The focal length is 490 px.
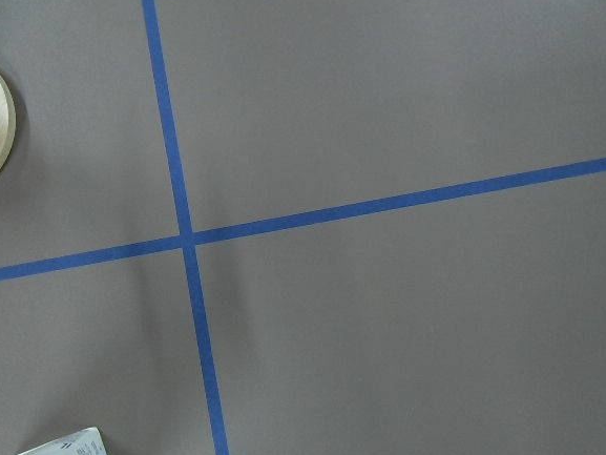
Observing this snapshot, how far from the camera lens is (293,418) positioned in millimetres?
371

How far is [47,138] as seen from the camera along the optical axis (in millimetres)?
391

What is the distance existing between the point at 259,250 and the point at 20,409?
22.2cm

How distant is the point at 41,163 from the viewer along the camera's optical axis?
0.39 m

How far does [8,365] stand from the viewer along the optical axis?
0.38 m

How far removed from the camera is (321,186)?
1.245 feet

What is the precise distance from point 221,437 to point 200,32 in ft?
1.04

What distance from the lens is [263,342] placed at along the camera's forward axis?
1.232ft

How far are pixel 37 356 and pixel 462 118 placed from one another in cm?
37.8

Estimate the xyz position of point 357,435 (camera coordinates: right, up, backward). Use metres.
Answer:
(0.041, -0.157, -0.369)

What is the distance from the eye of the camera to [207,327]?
1.240 feet

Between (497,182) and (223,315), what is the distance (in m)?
0.23

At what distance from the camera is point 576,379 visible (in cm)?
36.3

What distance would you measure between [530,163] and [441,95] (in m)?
0.09

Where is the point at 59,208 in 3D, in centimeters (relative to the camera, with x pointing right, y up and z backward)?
(-19.1, 1.5, -38.8)

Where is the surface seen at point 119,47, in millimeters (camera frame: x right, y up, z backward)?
(-147, 143, -393)

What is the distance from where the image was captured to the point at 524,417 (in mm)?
364

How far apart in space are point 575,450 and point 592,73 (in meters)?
0.29
